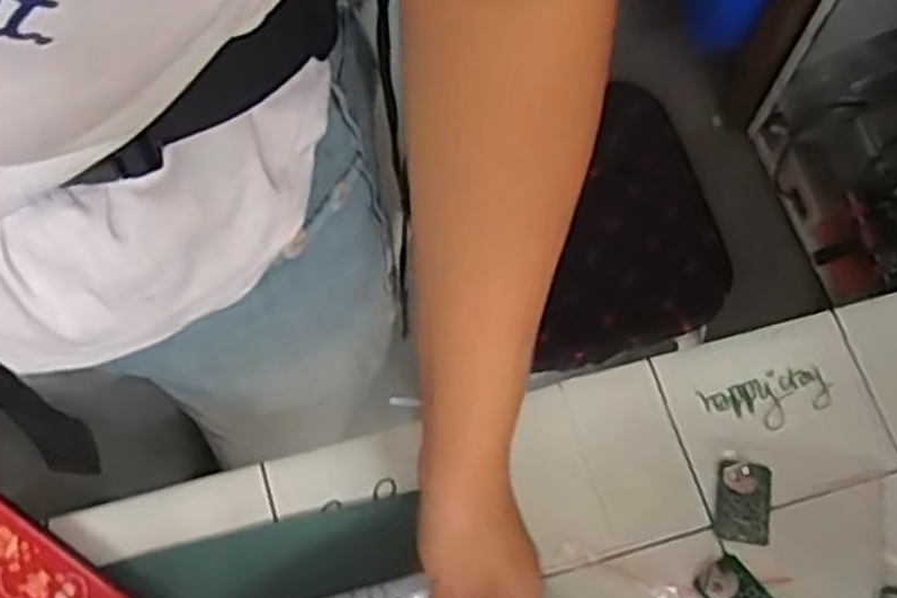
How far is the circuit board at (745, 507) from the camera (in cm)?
50.5
